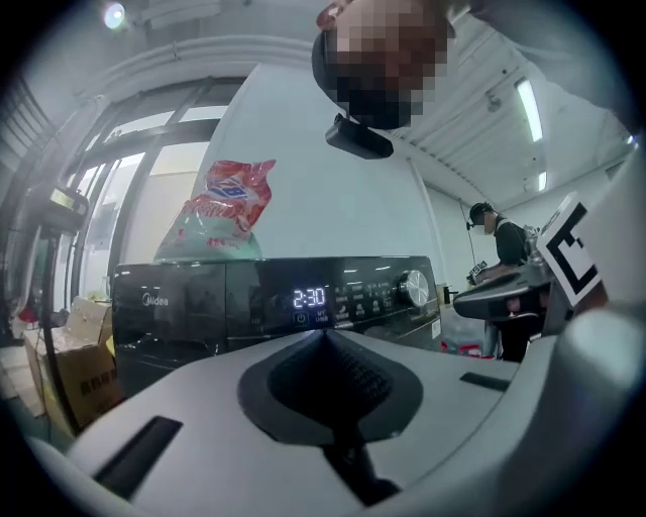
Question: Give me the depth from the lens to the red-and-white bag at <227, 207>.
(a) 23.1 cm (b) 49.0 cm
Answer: a

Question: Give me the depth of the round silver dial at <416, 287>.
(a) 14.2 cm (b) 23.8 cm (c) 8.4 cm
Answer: b

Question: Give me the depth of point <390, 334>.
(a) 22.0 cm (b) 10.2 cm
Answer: a

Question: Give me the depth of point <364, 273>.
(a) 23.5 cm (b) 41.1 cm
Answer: a

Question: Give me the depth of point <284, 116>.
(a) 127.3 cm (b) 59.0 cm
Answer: a

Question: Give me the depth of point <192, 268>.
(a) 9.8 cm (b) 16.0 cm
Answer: b

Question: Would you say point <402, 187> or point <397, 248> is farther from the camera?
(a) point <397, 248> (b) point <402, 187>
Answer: b

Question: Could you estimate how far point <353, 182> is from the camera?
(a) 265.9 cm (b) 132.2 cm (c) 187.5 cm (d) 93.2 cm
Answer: b

